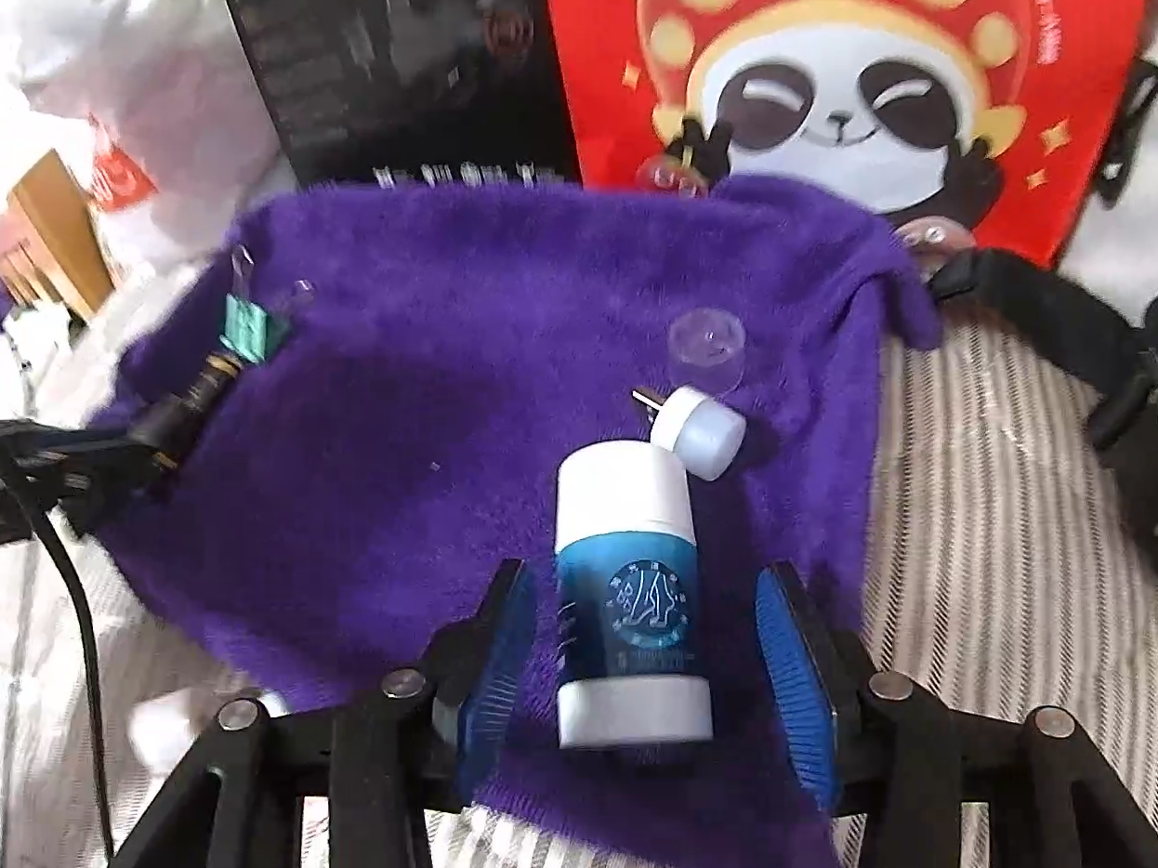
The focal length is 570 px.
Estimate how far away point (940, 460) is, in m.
0.181
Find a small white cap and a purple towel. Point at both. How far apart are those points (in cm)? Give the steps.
Small white cap: at (623, 483), depth: about 14.1 cm
Purple towel: at (478, 332), depth: about 22.5 cm
Difference in the image plane: about 8.3 cm
Depth difference = 22.5 - 14.1 = 8.4 cm
Total distance = sqrt(difference in the image plane^2 + depth difference^2) = sqrt(8.3^2 + 8.4^2) = 11.8 cm
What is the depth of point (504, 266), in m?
0.240
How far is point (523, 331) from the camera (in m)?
0.222
